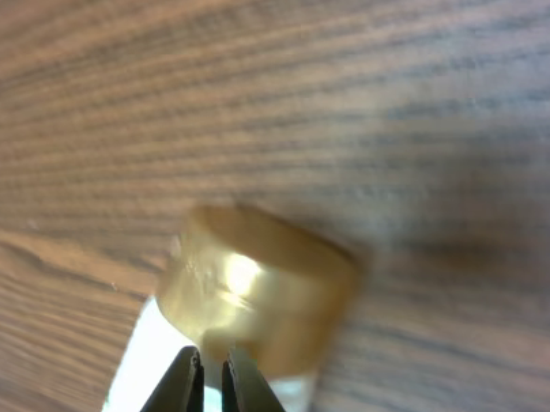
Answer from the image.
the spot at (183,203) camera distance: 15cm
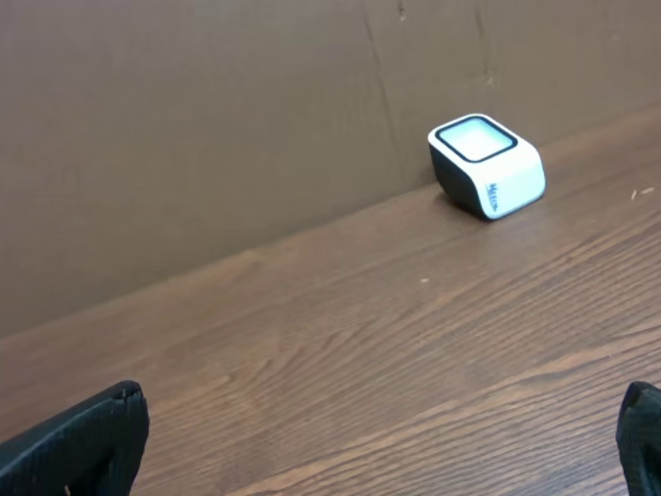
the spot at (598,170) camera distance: 51cm
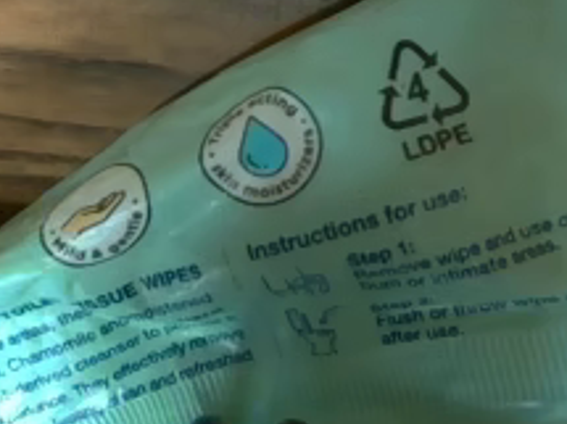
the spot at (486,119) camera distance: 8cm
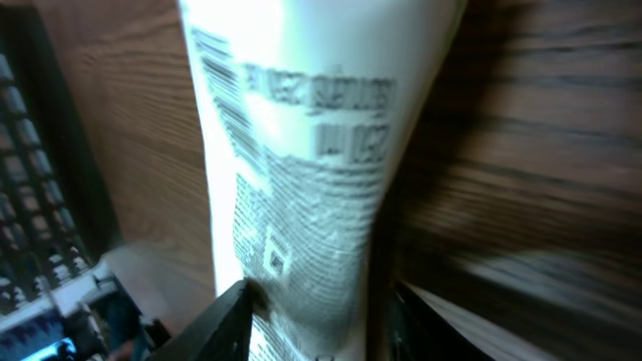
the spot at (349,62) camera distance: 6cm
